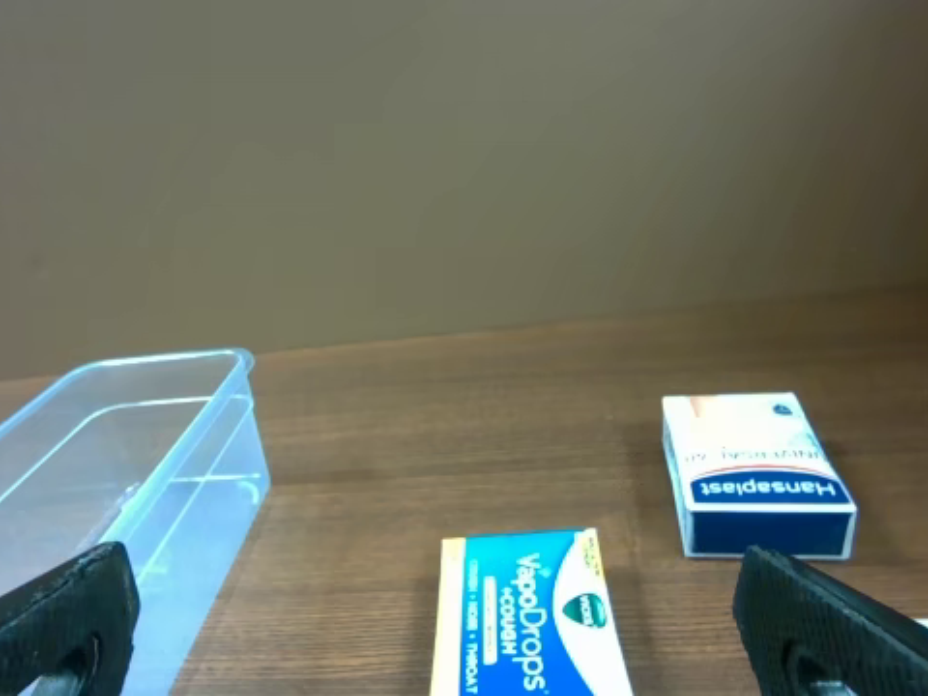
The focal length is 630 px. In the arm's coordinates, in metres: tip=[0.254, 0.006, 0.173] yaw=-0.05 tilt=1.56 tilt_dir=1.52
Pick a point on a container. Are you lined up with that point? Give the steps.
Container: pixel (124, 463)
Where the gripper would land if lowered vertically: below the picture
Error right in the picture ~ -0.256 m
Error up in the picture ~ 0.292 m
Picture right, in the arm's axes = (cos(yaw), sin(yaw)) = (cos(-0.05), sin(-0.05)) = (0.999, -0.050)
Picture up, in the arm's axes = (-sin(yaw), cos(yaw)) = (0.050, 0.999)
Move = error right * picture right + error up * picture up = -0.256 * (0.999, -0.050) + 0.292 * (0.050, 0.999) = (-0.241, 0.305) m
Target = tip + move = (0.254, 0.006) + (-0.241, 0.305) = (0.013, 0.311) m
Distance to move = sqrt((-0.241)**2 + 0.305**2) = 0.389 m
Lined up (within 0.02 m)? 0.389 >= 0.02, so no
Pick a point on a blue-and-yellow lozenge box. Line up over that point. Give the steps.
Blue-and-yellow lozenge box: pixel (524, 609)
Where the gripper would land if lowered vertically: below the picture
Error right in the picture ~ 0.012 m
Error up in the picture ~ 0.131 m
Picture right, in the arm's axes = (cos(yaw), sin(yaw)) = (cos(-0.05), sin(-0.05)) = (0.999, -0.050)
Picture up, in the arm's axes = (-sin(yaw), cos(yaw)) = (0.050, 0.999)
Move = error right * picture right + error up * picture up = 0.012 * (0.999, -0.050) + 0.131 * (0.050, 0.999) = (0.019, 0.130) m
Target = tip + move = (0.254, 0.006) + (0.019, 0.130) = (0.273, 0.136) m
Distance to move = sqrt(0.019**2 + 0.130**2) = 0.131 m
Lined up before moving (within 0.02 m)? 0.131 >= 0.02, so no
